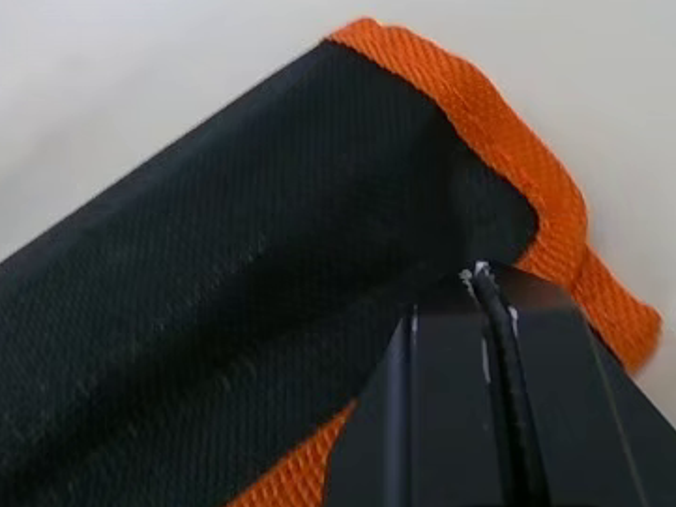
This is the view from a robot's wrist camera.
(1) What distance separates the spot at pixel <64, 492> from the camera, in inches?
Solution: About 3.8 in.
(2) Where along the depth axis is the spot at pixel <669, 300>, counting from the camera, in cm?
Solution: About 10.0 cm.
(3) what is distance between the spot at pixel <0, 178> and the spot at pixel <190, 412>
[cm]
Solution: About 8.5 cm.
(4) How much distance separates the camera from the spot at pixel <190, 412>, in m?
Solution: About 0.100 m.
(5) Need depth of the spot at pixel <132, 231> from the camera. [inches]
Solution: About 4.5 in.
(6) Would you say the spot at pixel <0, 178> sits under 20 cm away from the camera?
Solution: Yes.
